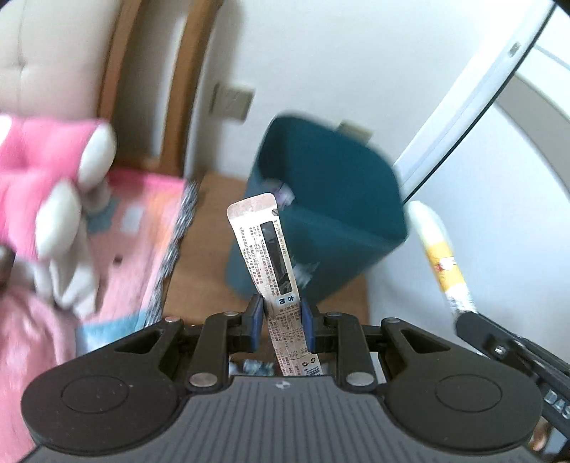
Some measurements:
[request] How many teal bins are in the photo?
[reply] One
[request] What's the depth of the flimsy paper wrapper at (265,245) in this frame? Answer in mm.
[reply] The estimated depth of the flimsy paper wrapper at (265,245) from the camera is 133 millimeters.
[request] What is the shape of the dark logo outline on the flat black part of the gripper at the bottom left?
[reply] Oval
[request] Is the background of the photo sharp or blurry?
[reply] The background is blurry.
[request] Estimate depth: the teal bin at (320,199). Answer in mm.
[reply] The distance from the camera to the teal bin at (320,199) is 479 millimeters.
